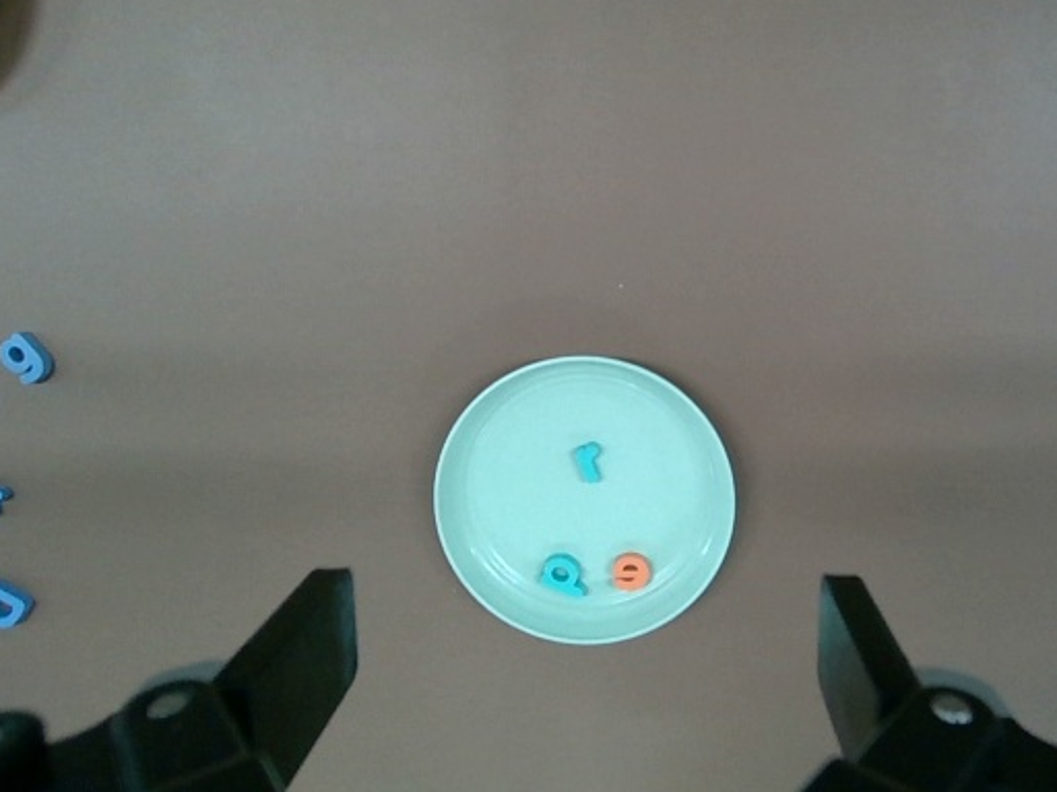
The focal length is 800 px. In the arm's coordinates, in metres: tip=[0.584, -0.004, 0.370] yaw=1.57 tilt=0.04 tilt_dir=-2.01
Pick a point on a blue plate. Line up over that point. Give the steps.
Blue plate: at (581, 465)
Spot straight below the gripper: (645, 336)
Error right in the picture ≈ -0.044 m
Error up in the picture ≈ -0.087 m
Picture right, in the arm's axes = (cos(yaw), sin(yaw)) = (cos(1.57), sin(1.57)) = (0.001, 1.000)
Picture up, in the arm's axes = (-sin(yaw), cos(yaw)) = (-1.000, 0.001)
Move = error right × picture right + error up × picture up = -0.044 × (0.001, 1.000) + (-0.087) × (-1.000, 0.001) = (0.087, -0.044) m
Target = tip + move = (0.584, -0.004) + (0.087, -0.044) = (0.671, -0.048) m
Distance to move = √(0.087² + (-0.044)²) = 0.097 m
Lined up to begin with (within 0.02 m)? 0.097 ≥ 0.02, so no
